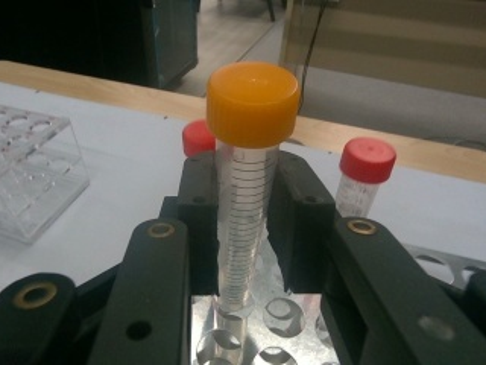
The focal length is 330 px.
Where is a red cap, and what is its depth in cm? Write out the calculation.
Location: (366, 161)
Opposite edges: (343, 152), (392, 168)
Size in the image = √((392 − 343)² + (168 − 152)²) = 52 px
Real size ≈ 2.0 cm
Depth = focal length × real size / size in the image = 330 × 2.0 / 52 = 12.7 cm
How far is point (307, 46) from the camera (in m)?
1.385
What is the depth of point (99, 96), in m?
0.499
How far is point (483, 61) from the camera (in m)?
1.226
